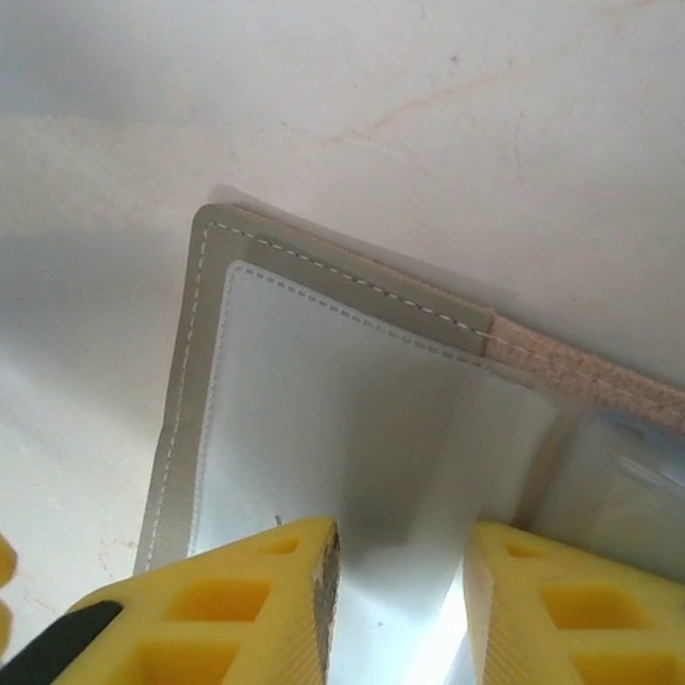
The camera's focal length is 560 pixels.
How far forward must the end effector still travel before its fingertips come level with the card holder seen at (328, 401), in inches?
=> 0.7 in
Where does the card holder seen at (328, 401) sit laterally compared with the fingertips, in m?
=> Left: 0.014 m
